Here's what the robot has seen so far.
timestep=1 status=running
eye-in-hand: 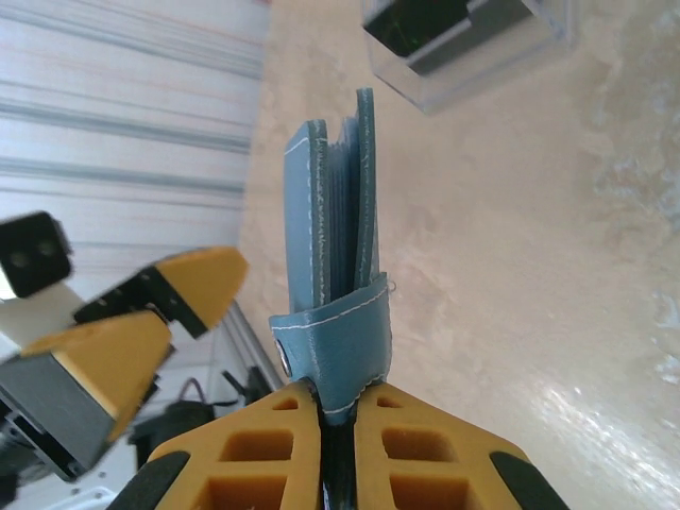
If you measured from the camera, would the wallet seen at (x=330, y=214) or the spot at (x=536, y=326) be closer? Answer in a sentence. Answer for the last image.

I'd say the wallet seen at (x=330, y=214).

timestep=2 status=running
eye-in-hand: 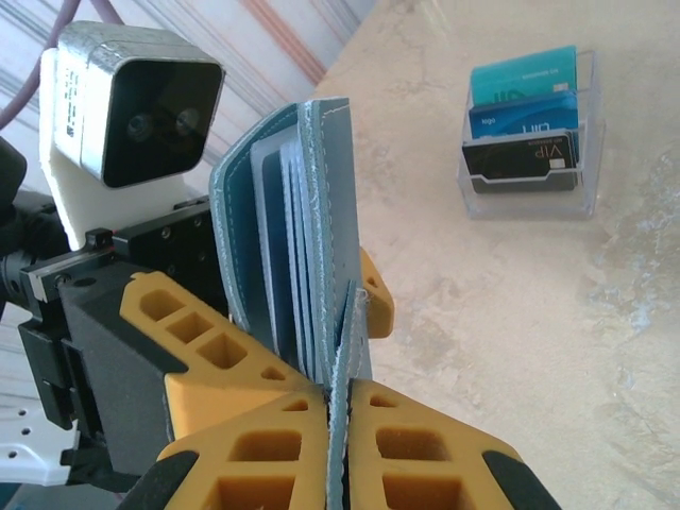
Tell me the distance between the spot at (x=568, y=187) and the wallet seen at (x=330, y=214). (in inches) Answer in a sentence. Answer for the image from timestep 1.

That's roughly 6.5 in.

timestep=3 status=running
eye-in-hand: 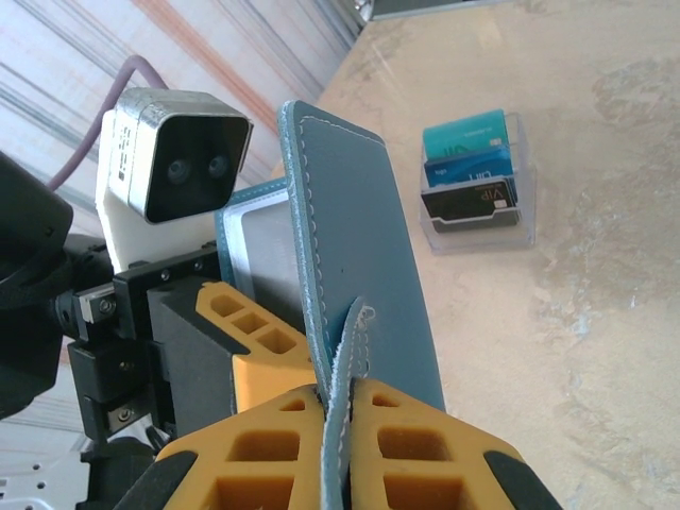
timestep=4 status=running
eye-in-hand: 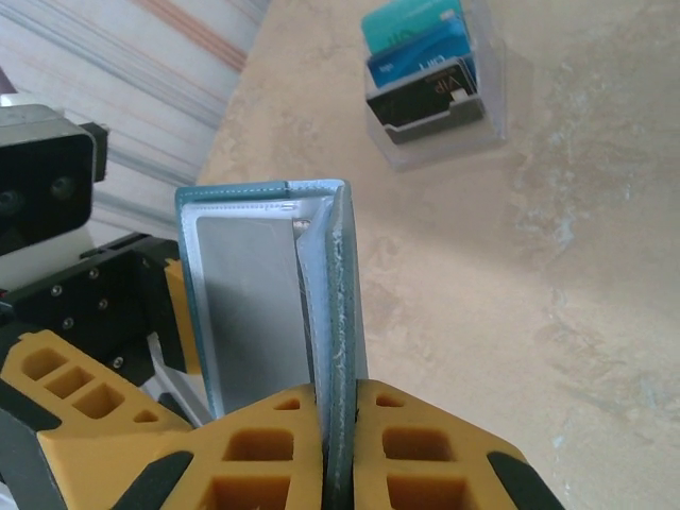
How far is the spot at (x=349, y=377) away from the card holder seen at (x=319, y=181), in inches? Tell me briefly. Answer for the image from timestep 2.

Roughly 1.6 in.

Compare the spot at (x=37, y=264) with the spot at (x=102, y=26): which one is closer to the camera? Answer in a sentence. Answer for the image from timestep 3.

The spot at (x=37, y=264) is nearer.

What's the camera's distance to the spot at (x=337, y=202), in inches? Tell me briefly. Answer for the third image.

About 4.1 in from the camera.

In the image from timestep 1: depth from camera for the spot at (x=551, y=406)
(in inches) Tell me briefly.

About 8.1 in.

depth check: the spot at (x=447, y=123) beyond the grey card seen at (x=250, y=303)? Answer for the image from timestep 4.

yes

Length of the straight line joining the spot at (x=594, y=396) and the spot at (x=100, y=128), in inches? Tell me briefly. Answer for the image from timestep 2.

Just about 12.9 in.

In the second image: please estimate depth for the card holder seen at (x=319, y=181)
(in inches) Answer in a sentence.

That's 3.3 in.

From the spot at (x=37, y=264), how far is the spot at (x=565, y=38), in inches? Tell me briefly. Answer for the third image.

Around 22.5 in.

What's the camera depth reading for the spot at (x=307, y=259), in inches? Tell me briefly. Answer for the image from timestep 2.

Around 3.6 in.

